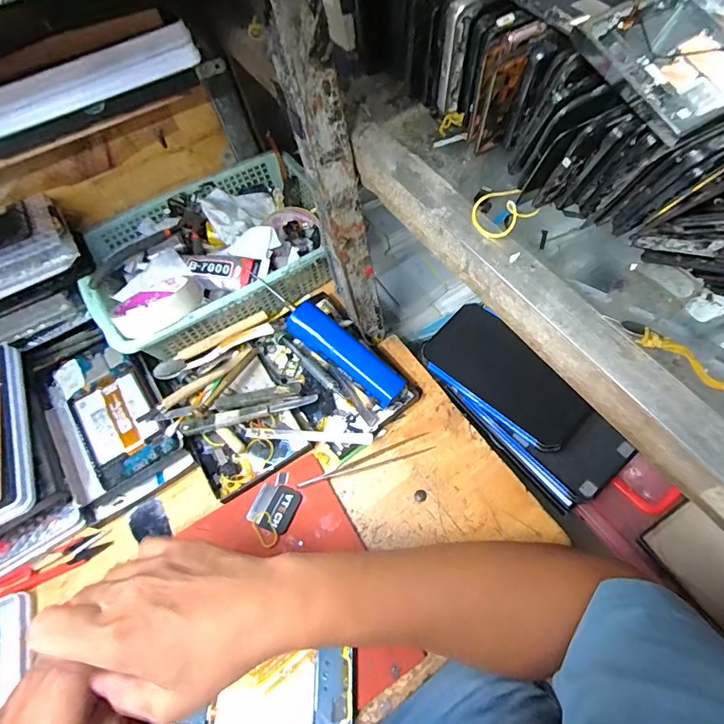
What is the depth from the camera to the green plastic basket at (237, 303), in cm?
53.3
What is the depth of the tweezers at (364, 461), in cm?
44.7
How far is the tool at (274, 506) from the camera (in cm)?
42.1
